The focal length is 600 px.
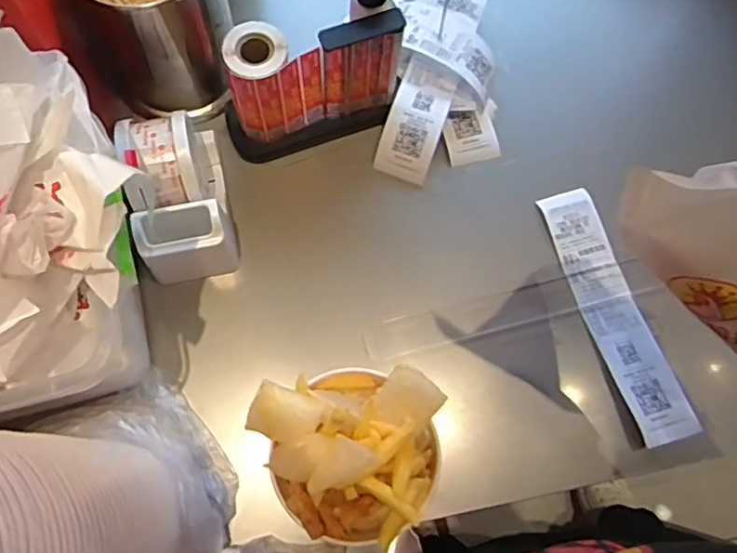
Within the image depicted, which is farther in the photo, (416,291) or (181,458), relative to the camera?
(416,291)

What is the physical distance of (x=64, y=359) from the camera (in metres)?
0.416

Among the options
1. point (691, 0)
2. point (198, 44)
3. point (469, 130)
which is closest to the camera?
point (198, 44)

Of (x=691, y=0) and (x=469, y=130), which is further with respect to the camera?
(x=691, y=0)

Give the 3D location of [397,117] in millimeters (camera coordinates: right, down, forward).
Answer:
(29, -163, 617)

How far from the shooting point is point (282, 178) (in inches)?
27.38

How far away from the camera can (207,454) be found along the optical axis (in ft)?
1.754

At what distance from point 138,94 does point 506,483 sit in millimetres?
557

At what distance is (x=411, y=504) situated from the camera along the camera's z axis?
1.451ft

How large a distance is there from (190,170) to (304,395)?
22.0cm

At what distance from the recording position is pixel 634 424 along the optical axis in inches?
22.24

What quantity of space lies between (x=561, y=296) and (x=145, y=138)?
421 millimetres

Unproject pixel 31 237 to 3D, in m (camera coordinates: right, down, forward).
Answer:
(-0.212, -0.025, 0.369)

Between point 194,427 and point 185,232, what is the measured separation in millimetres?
177

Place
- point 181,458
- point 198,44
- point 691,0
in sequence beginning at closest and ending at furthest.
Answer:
point 181,458, point 198,44, point 691,0

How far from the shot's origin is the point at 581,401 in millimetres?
581

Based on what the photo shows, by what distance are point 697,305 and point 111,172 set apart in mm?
353

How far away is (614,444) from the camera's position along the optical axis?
0.568 meters

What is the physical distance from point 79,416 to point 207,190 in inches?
9.58

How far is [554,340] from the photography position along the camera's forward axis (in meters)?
0.599

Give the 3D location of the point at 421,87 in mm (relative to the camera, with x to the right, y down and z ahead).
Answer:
(55, -196, 627)

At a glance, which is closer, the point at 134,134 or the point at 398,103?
the point at 134,134

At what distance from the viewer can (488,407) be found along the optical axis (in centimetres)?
60.2
